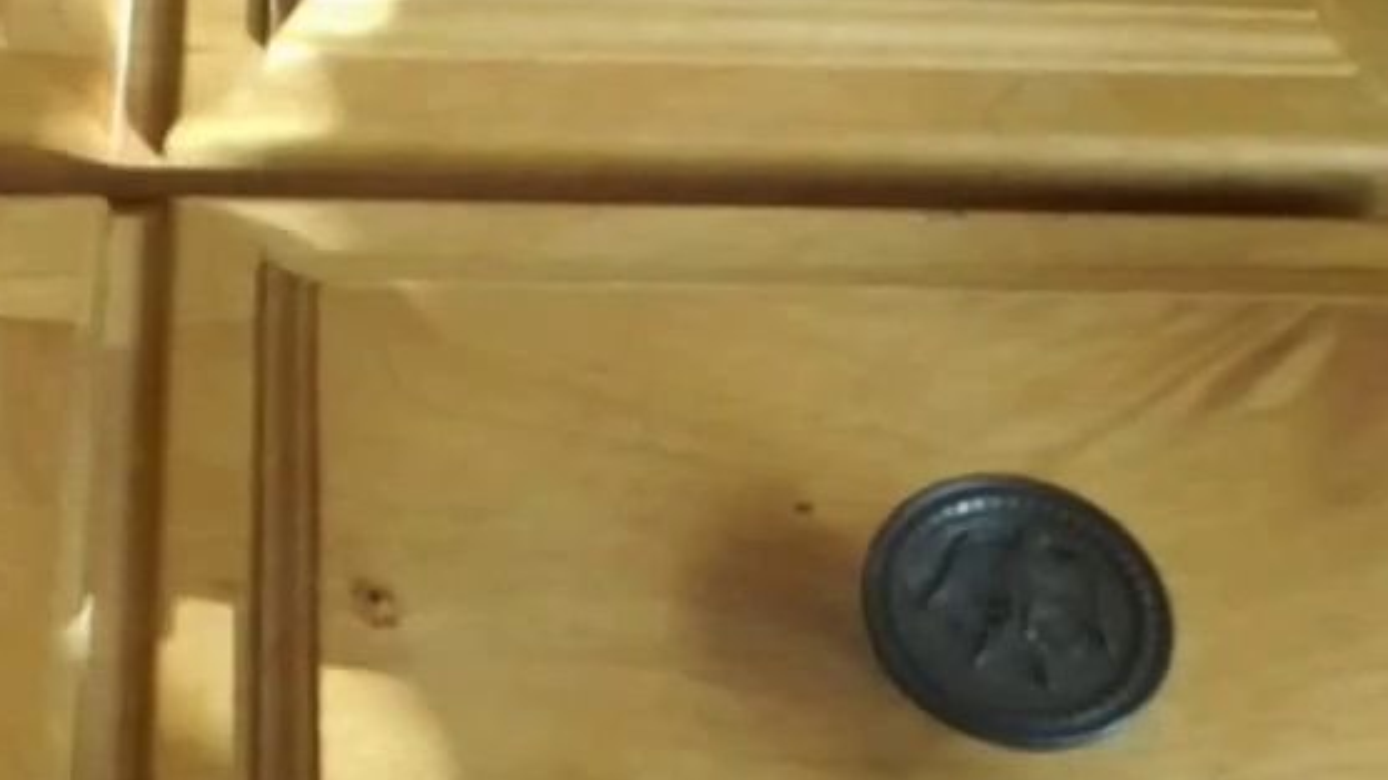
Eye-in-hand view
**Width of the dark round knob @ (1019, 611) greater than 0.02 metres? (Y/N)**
Y

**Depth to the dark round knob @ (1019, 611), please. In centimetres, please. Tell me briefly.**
The distance from the camera to the dark round knob @ (1019, 611) is 18.0 centimetres.

